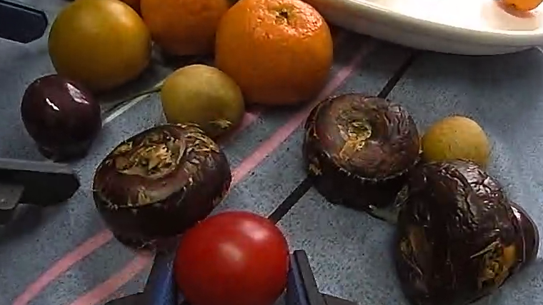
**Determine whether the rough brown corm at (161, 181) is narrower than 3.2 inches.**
yes

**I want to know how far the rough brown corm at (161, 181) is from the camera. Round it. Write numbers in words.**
five inches

